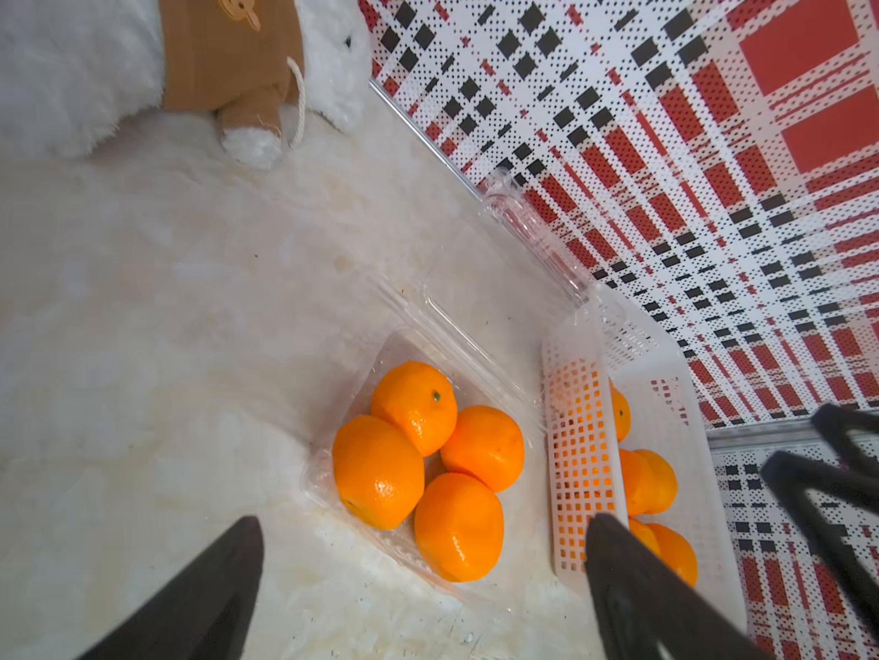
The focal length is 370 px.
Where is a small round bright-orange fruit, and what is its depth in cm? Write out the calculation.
Pixel: (379, 466)
Edges: (337, 434), (413, 509)
Size in the image = √((413 − 337)² + (509 − 434)²) = 107 px
True size ≈ 7.1 cm
Distance from the camera = focal length × true size ÷ size in the image = 370 × 7.1 ÷ 107 = 24.6 cm
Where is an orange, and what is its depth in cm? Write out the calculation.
Pixel: (460, 523)
Edges: (414, 527), (504, 527)
Size in the image = 504 − 414 = 90 px
True size ≈ 7.5 cm
Distance from the camera = focal length × true size ÷ size in the image = 370 × 7.5 ÷ 90 = 30.8 cm
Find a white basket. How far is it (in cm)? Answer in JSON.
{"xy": [654, 372], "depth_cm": 57.8}
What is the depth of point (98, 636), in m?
0.19
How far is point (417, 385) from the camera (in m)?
0.30
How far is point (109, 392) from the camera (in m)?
0.22
